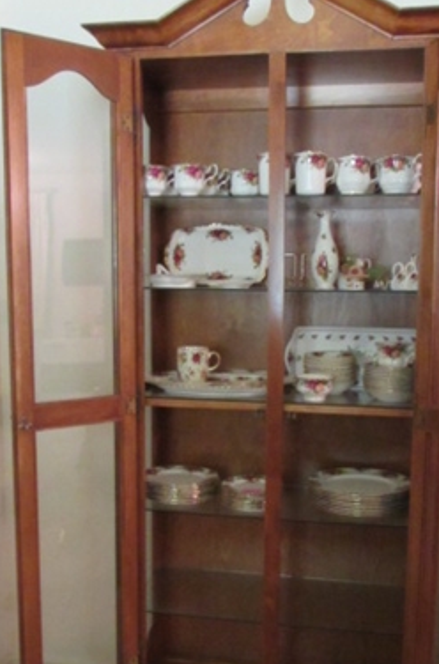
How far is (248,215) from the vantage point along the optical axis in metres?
1.86

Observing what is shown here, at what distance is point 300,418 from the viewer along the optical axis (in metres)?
1.86

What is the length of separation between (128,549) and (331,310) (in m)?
0.86

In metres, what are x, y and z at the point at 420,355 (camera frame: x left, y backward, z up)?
(-0.49, -1.53, -0.06)

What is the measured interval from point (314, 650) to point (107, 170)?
1475 millimetres

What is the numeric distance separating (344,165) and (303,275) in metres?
0.32

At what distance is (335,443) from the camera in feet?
6.08

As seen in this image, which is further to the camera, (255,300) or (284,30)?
(255,300)

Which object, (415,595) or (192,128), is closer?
(415,595)

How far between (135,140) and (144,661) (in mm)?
1395

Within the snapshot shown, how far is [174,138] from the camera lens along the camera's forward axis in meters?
1.93

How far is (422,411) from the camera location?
60.5 inches

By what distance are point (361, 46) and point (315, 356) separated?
30.2 inches

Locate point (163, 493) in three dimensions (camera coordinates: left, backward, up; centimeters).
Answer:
(16, -181, -46)

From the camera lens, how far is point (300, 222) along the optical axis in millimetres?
1824

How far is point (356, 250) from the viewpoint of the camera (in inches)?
71.5

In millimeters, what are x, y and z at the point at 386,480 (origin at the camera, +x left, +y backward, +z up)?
(-469, -1759, -418)

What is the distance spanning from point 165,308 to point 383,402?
71 centimetres

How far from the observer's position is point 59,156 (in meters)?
1.70

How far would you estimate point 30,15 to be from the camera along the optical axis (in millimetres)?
2048
